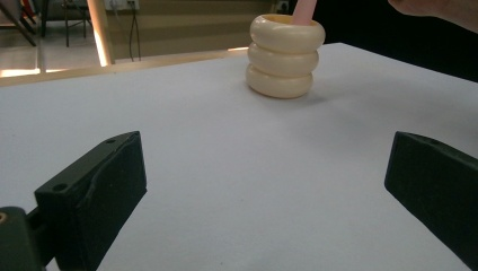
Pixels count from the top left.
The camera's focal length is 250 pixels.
Side to side, the width of the cup is about 4.0 inches.
The depth of the cup is 12.6 inches.
